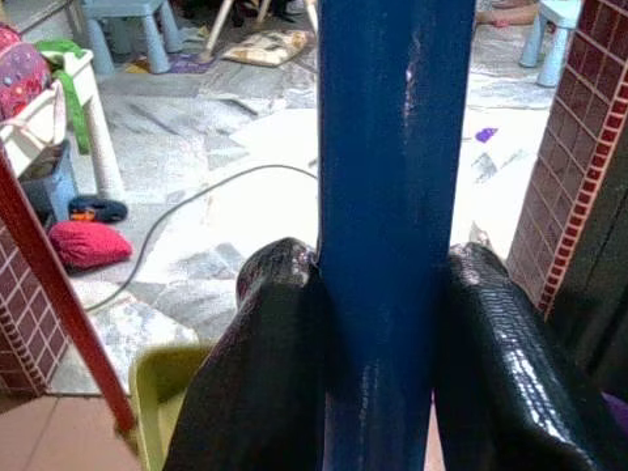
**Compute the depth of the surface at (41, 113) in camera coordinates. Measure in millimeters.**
Roughly 1070mm.

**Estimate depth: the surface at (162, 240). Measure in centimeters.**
The camera is 132.4cm from the surface at (162, 240).

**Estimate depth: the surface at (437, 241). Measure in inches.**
Roughly 3.0in from the viewpoint.

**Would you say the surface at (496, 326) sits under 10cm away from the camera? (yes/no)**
yes

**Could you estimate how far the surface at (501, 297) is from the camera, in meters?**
Somewhere near 0.073m.

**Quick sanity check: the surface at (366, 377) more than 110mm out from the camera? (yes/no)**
no

